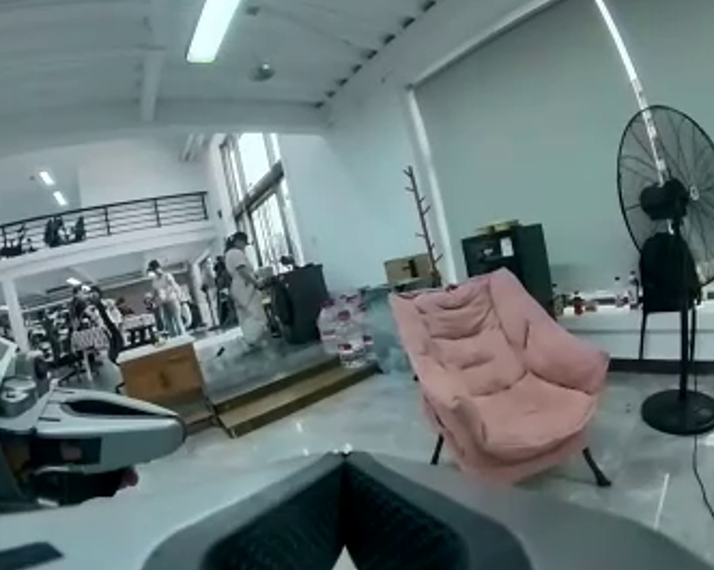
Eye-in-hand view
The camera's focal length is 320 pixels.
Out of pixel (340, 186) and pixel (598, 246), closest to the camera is pixel (598, 246).
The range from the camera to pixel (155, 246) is twenty-three feet.
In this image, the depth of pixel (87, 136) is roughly seven feet.
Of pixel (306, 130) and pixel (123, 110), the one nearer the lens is pixel (123, 110).
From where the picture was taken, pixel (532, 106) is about seven feet away.
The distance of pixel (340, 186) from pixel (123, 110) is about eight feet.
